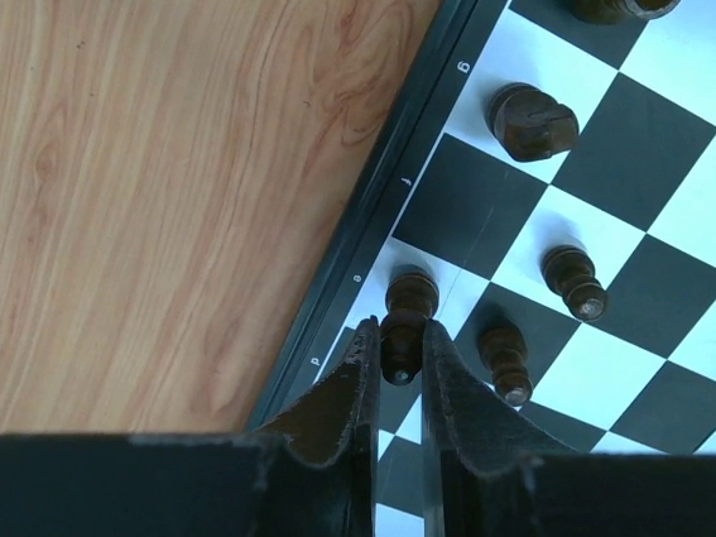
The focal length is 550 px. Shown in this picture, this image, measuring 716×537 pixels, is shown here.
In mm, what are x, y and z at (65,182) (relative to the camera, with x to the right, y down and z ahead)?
(-97, -29, 191)

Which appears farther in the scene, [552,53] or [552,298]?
[552,298]

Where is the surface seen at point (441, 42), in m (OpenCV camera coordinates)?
(0.022, -0.060, 0.142)

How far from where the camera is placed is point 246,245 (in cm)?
19.6

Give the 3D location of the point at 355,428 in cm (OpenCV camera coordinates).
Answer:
(0.0, 2.3, 7.7)

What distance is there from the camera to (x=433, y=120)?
15.2cm

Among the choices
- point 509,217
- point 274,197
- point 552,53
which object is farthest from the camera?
point 274,197

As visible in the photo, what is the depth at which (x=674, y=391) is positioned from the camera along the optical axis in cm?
18.6

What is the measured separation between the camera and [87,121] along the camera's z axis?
0.593ft

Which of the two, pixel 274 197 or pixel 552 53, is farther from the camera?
pixel 274 197

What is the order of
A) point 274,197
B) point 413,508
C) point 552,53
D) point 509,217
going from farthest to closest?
point 413,508, point 274,197, point 509,217, point 552,53

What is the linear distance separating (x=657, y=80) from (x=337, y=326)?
0.121 m

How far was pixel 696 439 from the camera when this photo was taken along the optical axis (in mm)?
194

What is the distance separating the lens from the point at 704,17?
0.439 feet

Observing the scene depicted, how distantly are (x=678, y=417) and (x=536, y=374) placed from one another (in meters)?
0.059

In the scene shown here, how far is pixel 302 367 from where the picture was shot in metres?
0.193

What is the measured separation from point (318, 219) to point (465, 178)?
0.055 meters

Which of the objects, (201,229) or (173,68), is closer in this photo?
(173,68)

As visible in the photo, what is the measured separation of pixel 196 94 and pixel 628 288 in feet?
0.492

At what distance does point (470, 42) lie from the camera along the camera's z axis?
14.2 cm

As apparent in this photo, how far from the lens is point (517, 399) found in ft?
0.524

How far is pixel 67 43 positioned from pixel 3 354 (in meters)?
0.125

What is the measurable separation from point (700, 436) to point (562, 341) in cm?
7.2
